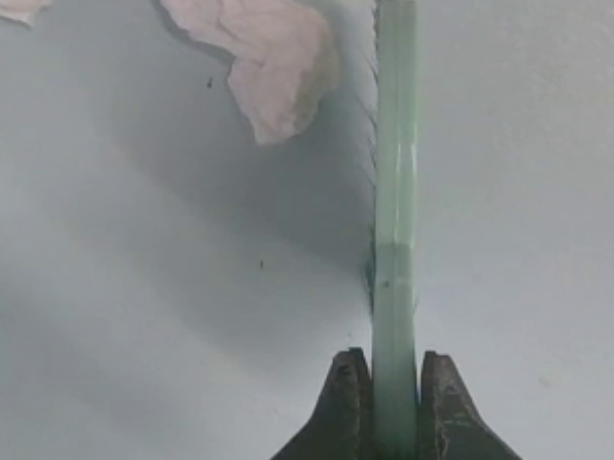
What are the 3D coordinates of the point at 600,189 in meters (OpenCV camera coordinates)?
(0.117, -0.016, 0.309)

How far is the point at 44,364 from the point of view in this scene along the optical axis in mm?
326

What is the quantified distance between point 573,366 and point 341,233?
11.1cm

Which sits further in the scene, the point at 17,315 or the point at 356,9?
the point at 17,315

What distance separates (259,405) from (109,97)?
0.132 metres

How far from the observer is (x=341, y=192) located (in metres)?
0.312

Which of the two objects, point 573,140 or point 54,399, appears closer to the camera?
point 573,140

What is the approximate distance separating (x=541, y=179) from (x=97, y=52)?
174mm

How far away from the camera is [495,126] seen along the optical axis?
0.307 m

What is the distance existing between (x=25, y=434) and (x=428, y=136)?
7.76 inches

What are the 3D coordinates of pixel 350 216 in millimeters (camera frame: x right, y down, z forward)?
(17, -5, 313)

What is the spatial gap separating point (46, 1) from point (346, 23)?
4.23 inches

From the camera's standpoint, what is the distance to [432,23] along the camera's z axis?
0.991 feet

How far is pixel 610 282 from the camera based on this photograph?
1.030 ft

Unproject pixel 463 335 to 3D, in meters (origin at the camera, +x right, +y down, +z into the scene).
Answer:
(0.063, 0.043, 0.319)

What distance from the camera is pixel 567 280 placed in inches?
12.38

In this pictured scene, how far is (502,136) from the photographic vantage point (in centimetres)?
30.7

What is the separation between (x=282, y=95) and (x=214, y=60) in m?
0.028

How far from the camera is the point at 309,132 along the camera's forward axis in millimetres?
309

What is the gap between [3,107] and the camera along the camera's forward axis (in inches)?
12.28
